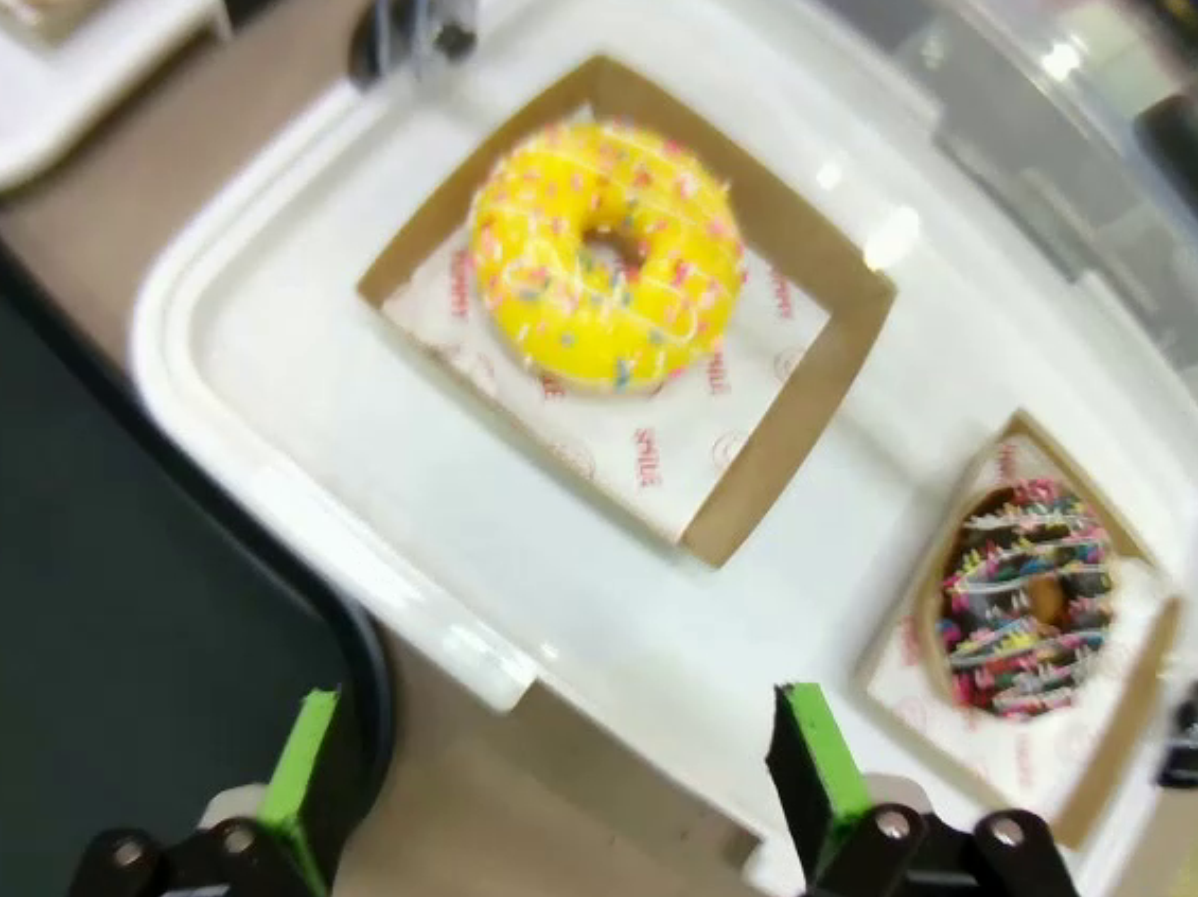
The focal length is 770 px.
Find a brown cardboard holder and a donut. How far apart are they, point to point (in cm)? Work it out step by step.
Brown cardboard holder: pixel (779, 223), depth ~ 26.2 cm
Donut: pixel (586, 191), depth ~ 23.8 cm
Gap across the image ~ 6.8 cm
Depth gap = 26.2 - 23.8 = 2.4 cm
Straight-line distance = sqrt(gap across the image**2 + depth gap**2) = sqrt(6.8**2 + 2.4**2) = 7.2 cm
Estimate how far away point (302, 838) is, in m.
0.10
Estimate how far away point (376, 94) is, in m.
0.24
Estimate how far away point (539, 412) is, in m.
0.25
